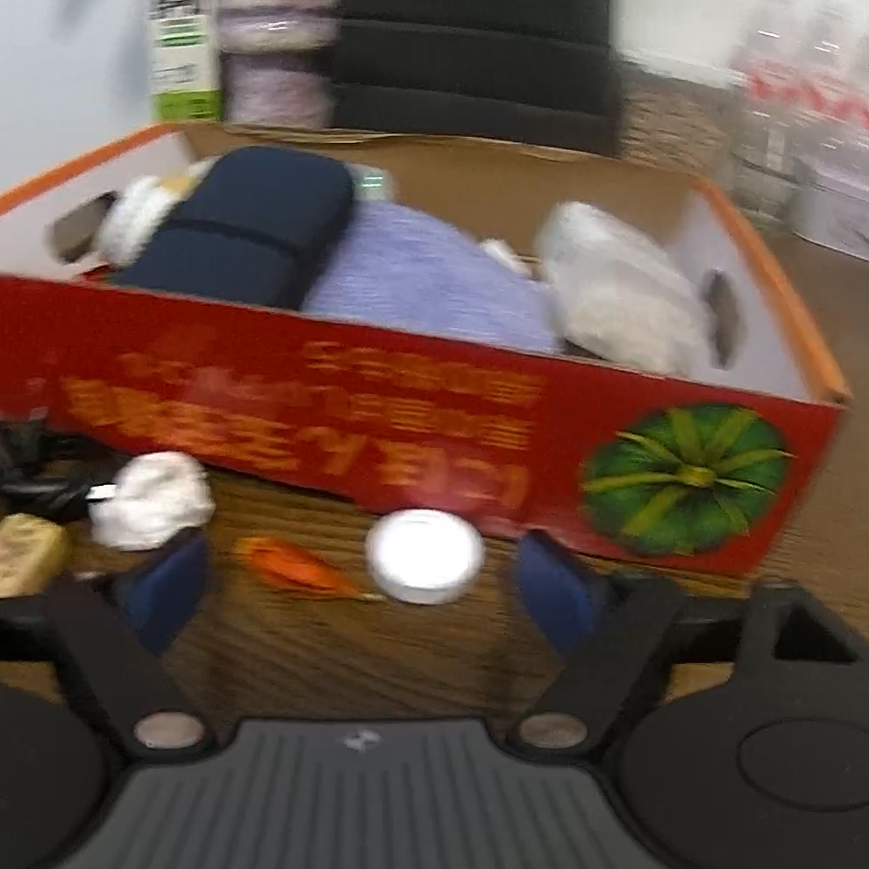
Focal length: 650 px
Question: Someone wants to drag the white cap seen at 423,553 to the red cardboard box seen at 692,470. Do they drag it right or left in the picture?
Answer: Right.

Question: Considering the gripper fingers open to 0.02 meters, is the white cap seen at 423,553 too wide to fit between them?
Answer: Yep.

